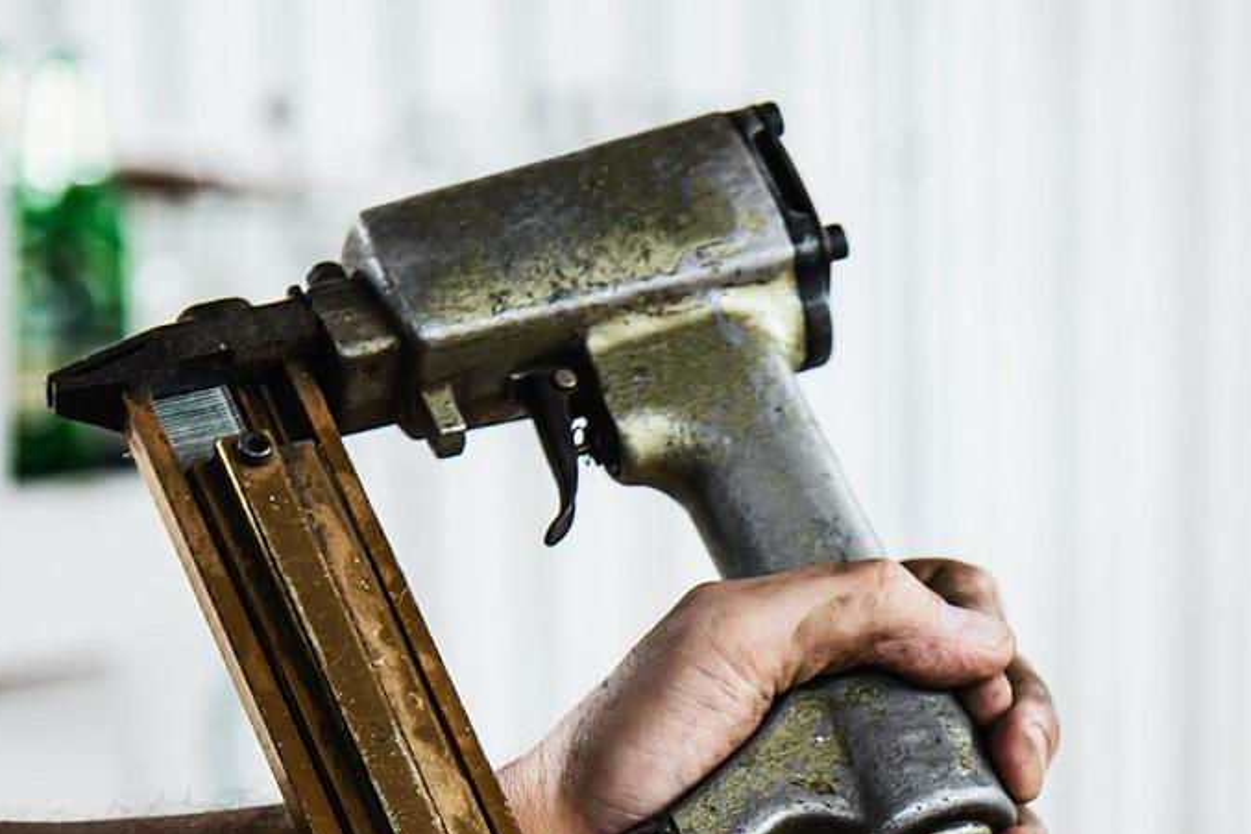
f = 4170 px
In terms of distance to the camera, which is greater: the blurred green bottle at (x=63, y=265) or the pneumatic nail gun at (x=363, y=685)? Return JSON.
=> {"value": "blurred green bottle"}
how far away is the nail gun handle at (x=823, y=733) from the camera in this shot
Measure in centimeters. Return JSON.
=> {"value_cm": 102.8}
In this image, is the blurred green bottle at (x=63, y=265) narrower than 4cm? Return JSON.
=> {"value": false}
